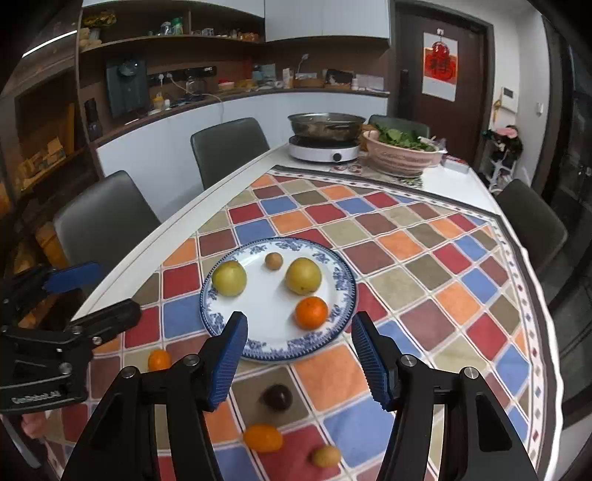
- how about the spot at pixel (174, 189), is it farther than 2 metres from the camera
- no
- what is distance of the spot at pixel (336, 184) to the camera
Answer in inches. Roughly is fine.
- roughly 23 inches
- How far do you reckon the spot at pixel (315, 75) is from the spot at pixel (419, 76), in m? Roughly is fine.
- roughly 0.97 metres
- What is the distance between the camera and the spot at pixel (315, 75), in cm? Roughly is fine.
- roughly 158 centimetres
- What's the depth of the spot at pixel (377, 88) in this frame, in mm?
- roughly 1472 millimetres
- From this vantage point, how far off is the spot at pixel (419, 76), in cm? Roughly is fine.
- roughly 137 centimetres
